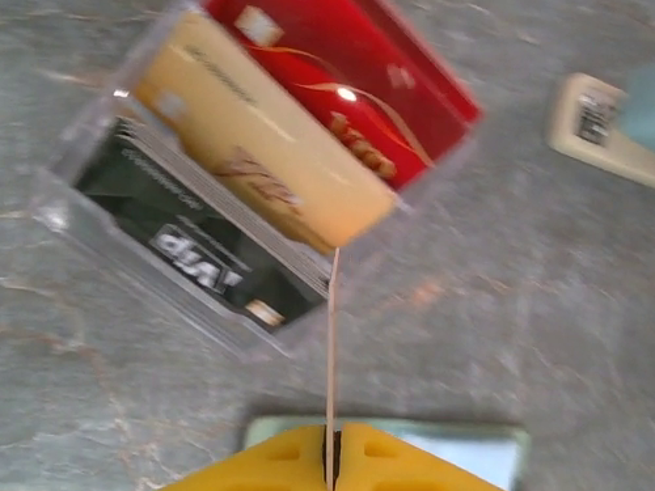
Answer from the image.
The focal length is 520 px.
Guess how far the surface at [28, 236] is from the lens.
The range from the camera to the surface at [28, 236] is 192 mm.

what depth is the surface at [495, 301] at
From where the picture was taken, the surface at [495, 301] is about 269 mm away.

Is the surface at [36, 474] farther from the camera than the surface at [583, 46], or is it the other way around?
Of the surface at [36, 474] and the surface at [583, 46], the one with the larger depth is the surface at [583, 46].

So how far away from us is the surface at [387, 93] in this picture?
The surface at [387, 93] is at a depth of 172 mm.

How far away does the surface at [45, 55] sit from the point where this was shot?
The distance between the lens and the surface at [45, 55] is 191 mm.

